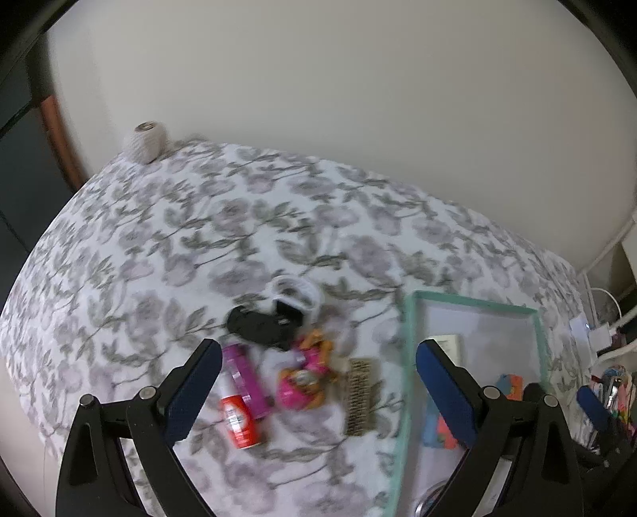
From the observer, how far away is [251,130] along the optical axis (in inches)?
17.76

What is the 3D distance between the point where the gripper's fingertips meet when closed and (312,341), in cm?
11.1

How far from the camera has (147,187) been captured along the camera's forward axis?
38.0 cm

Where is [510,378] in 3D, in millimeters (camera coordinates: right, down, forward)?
(240, 131, 212)

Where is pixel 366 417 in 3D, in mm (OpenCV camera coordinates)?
(46, 138, 203)

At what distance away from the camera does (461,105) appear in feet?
0.928

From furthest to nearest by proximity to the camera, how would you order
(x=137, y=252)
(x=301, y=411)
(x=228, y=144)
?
(x=228, y=144), (x=137, y=252), (x=301, y=411)

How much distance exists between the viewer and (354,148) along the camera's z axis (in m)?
0.420

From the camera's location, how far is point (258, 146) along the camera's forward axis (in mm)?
476

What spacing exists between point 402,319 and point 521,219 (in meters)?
0.390

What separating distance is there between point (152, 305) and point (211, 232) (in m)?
0.133

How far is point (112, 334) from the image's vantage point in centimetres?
22.7

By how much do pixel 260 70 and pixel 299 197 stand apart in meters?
0.281

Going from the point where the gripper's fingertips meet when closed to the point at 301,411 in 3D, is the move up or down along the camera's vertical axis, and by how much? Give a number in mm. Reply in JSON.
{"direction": "down", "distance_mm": 101}

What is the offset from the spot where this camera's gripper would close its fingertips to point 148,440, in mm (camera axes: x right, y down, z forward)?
(-47, 12, -87)

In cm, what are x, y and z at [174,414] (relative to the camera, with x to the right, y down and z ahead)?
(-4.8, 4.7, 6.2)

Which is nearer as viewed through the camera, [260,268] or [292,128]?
[260,268]

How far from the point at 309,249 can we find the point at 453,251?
22.3cm

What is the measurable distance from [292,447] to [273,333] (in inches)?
4.67

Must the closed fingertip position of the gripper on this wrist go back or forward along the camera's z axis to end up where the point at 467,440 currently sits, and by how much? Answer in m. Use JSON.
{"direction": "back", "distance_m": 0.074}

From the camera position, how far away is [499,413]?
52 mm

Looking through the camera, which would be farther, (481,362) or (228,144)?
(228,144)

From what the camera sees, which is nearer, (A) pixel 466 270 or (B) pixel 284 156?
(A) pixel 466 270

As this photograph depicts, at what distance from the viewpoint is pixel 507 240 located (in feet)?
1.224

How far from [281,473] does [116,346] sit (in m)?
0.245

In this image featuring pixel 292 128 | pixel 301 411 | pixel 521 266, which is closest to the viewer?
pixel 301 411

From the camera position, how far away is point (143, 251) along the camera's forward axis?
0.980 feet
